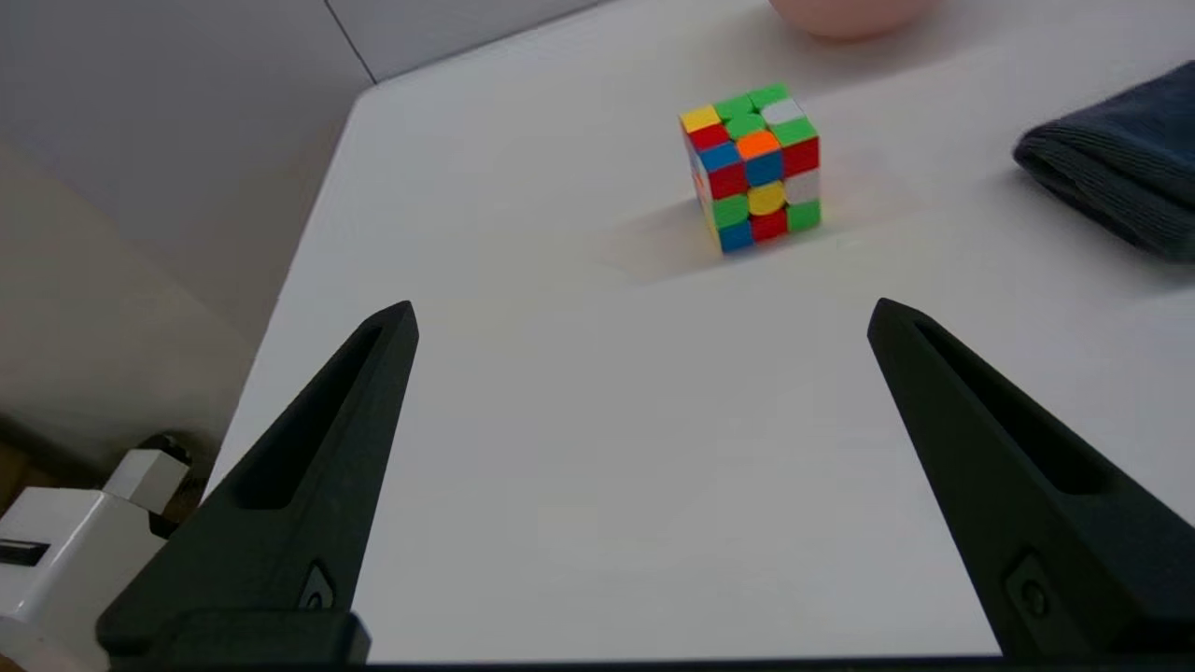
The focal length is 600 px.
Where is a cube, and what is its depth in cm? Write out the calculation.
Pixel: (752, 141)
Endpoints: (736, 96), (779, 237)
Apparent span = √((779 − 736)² + (237 − 96)²) = 147 px
Physical span ≈ 7.5 cm
Depth = focal length × physical span / apparent span = 600 × 7.5 / 147 = 30.6 cm
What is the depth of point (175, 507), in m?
1.195
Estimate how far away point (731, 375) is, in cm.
27.6
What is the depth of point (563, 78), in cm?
50.3
